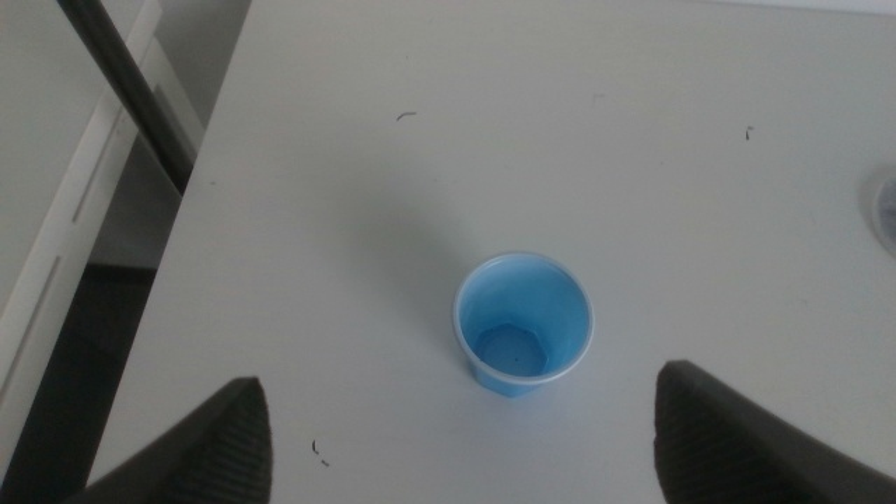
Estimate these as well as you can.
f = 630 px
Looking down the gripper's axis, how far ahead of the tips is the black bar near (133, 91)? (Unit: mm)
roughly 303 mm

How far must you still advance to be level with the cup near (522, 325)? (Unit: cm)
roughly 25.5 cm

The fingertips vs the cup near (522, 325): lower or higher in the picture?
lower

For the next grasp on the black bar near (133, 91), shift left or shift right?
left

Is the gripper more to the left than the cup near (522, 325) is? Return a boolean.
true

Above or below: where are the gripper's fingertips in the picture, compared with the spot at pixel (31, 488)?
above

